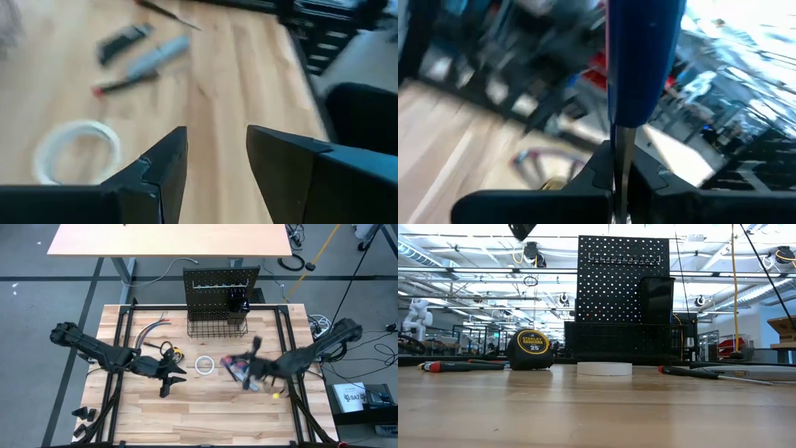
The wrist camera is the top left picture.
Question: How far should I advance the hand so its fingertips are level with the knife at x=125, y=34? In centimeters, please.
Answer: 36.3 centimeters.

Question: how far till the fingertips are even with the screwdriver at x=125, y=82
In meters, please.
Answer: 0.286 meters.

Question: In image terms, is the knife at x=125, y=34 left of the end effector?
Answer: Yes.

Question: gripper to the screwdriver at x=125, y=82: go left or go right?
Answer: Left.

